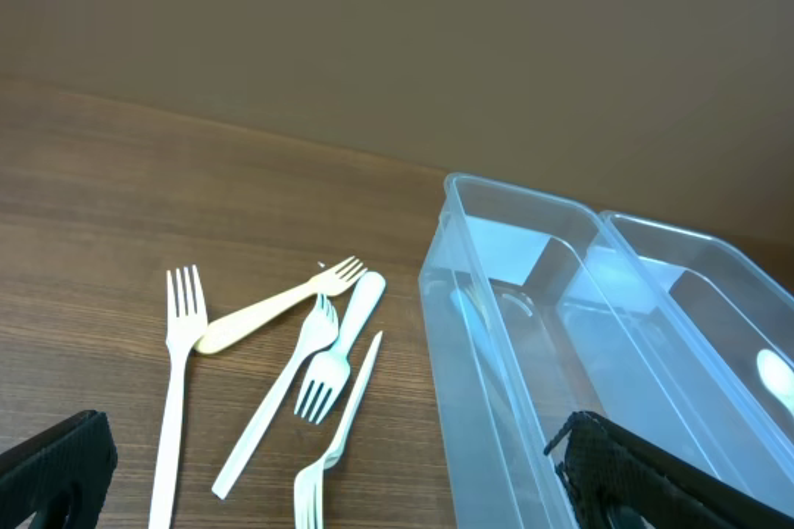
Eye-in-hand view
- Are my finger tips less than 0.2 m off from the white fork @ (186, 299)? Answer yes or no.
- no
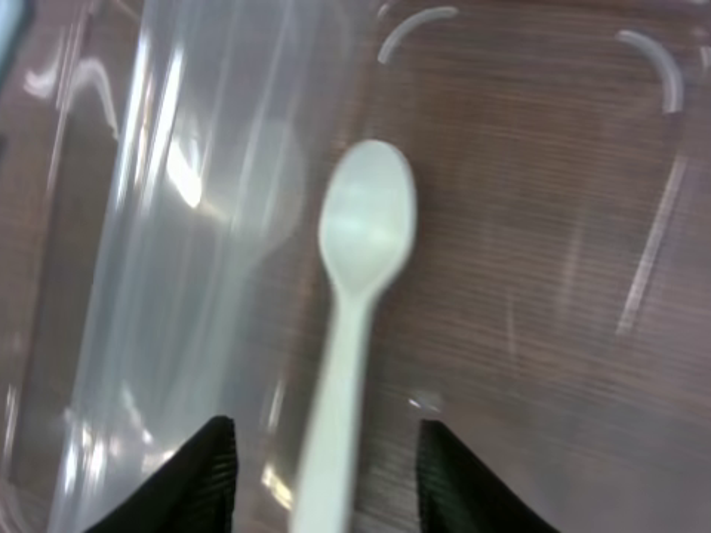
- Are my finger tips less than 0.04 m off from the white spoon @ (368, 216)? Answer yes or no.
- no
